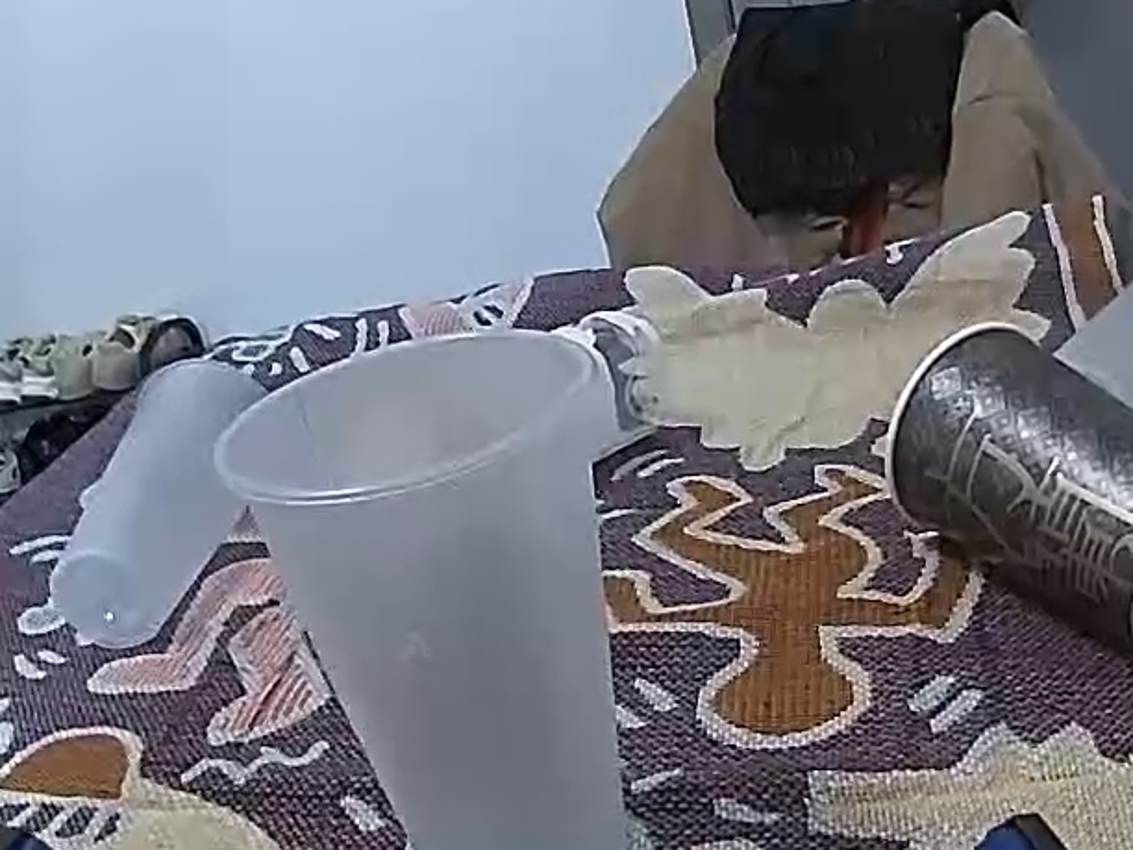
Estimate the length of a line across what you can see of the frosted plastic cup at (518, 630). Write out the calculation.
Actual size ≈ 15.0 cm
Edges: (376, 353), (629, 847)
Size in pixels = √((629 − 376)² + (847 − 353)²) = 555 px
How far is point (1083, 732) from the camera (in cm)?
32.0
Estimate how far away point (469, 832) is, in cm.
27.9
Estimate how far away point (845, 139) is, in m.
1.10
